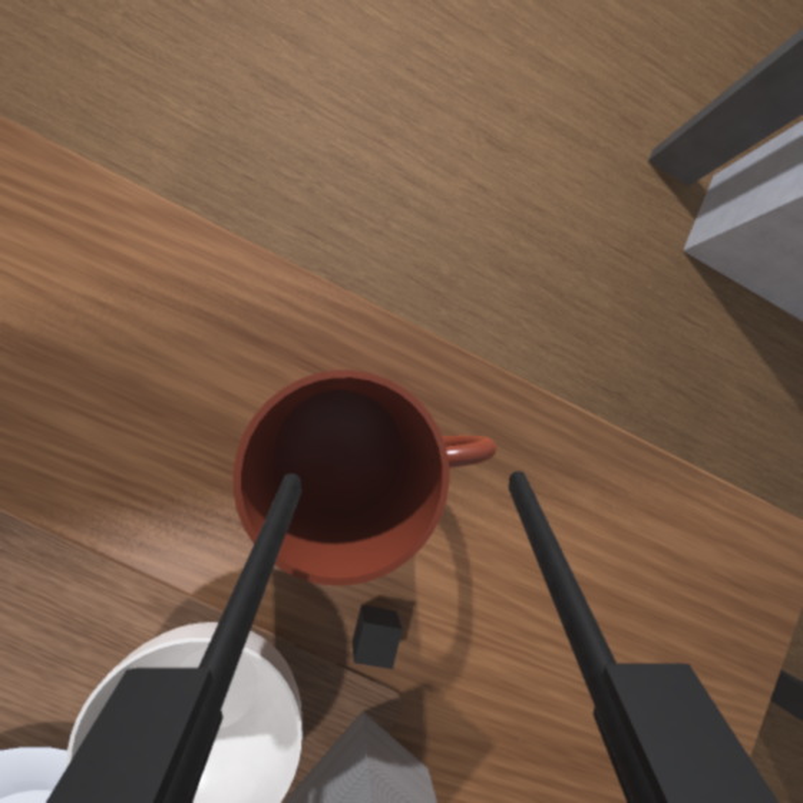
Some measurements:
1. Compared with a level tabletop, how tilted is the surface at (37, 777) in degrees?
23
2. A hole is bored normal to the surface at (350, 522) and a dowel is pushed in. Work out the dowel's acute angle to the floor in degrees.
1
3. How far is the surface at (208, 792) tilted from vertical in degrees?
33
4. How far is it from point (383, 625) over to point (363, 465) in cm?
9.6
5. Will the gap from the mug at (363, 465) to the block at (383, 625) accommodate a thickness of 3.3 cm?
Yes
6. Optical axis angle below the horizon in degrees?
80
